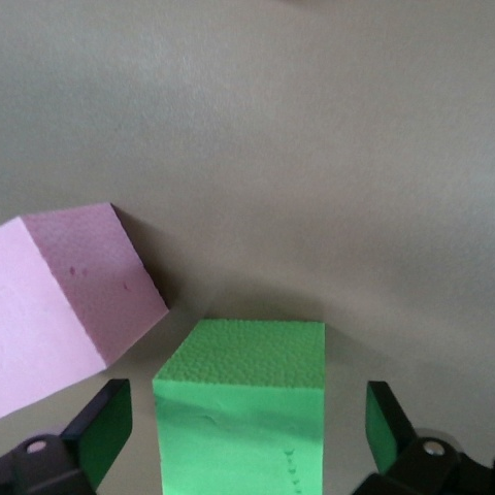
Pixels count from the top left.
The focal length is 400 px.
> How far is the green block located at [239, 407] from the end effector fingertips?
1.2 inches
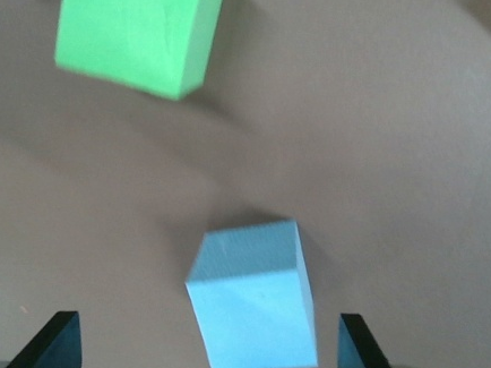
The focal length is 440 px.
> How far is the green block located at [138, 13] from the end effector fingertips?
5.4 inches
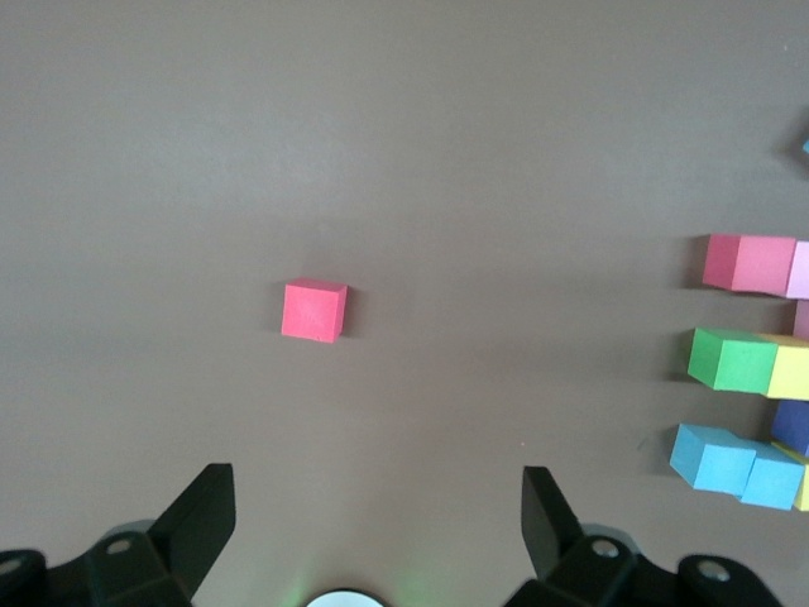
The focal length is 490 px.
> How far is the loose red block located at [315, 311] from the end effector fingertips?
16.2 inches
